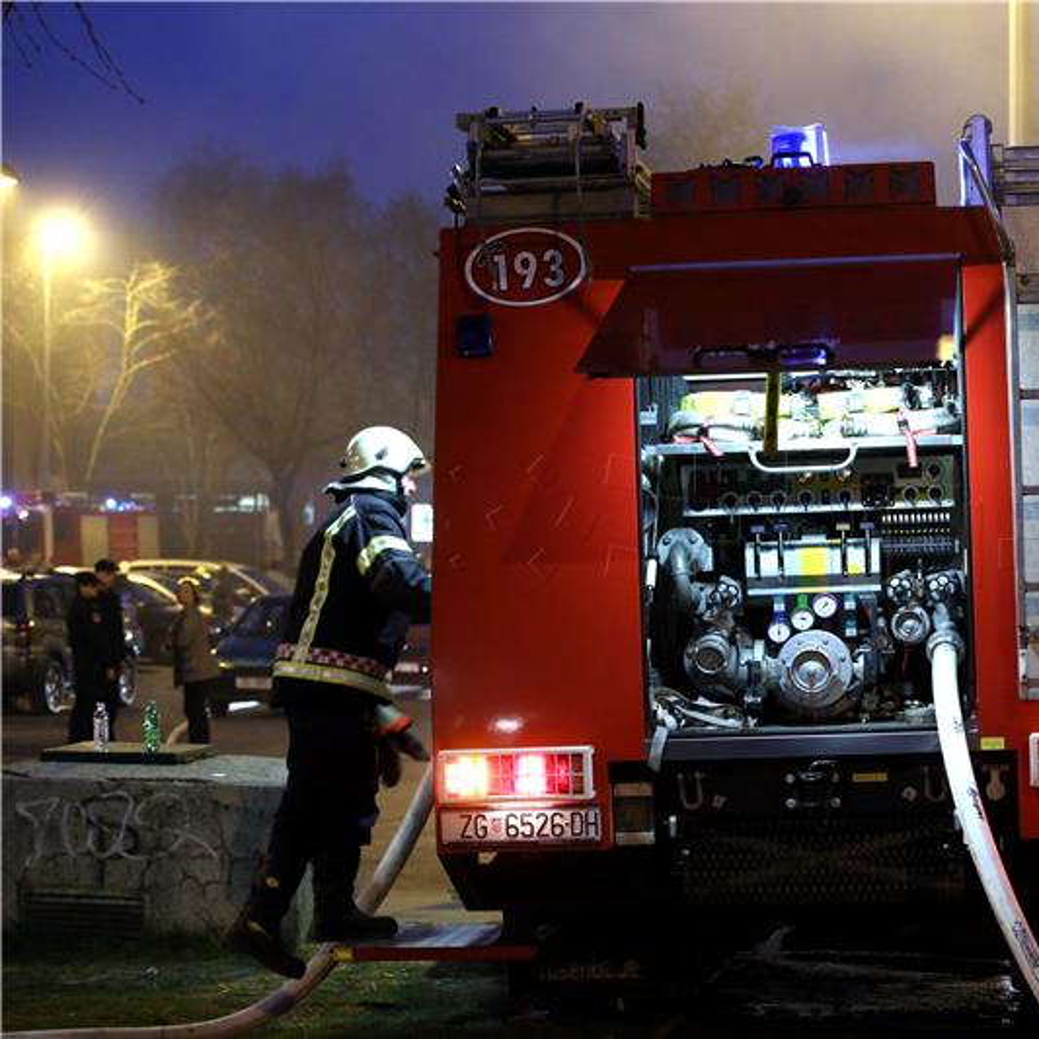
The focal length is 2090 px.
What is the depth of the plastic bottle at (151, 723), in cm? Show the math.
Endpoints: (149, 700), (154, 753)
Actual size ≈ 24.3 cm
Size in pixels = sqrt((154 - 149)^2 + (753 - 700)^2) = 53 px
Depth = focal length * actual size / size in pixels = 2090 * 24.3 / 53 = 958.2 cm
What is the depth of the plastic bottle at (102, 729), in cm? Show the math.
Endpoints: (101, 701), (100, 751)
Actual size ≈ 23.5 cm
Size in pixels = sqrt((101 - 100)^2 + (751 - 701)^2) = 50 px
Depth = focal length * actual size / size in pixels = 2090 * 23.5 / 50 = 982.3 cm
